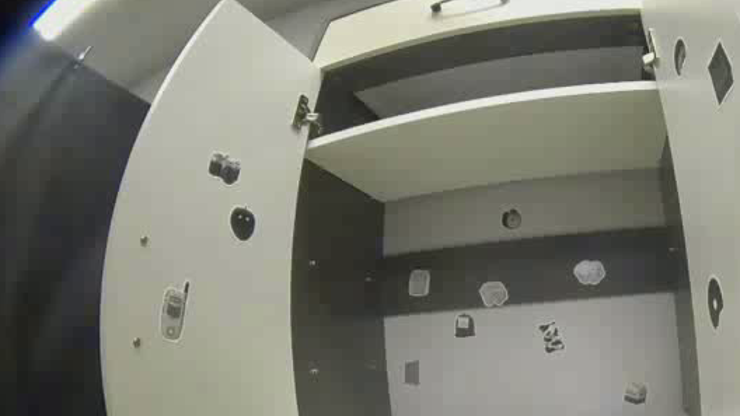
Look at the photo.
The camera sees the spot at pixel x=268, y=172 at a depth of 0.560 meters.
The spot at pixel x=365, y=219 lies at a distance from the tall white cabinet at x=508, y=147 of about 0.290 meters.
The nearer to the camera, of the spot at pixel x=365, y=219 and the tall white cabinet at x=508, y=147, is the tall white cabinet at x=508, y=147.
The range from the camera to the spot at pixel x=478, y=388 is 0.678 meters.
The photo places the spot at pixel x=367, y=360 at a depth of 0.714 meters.
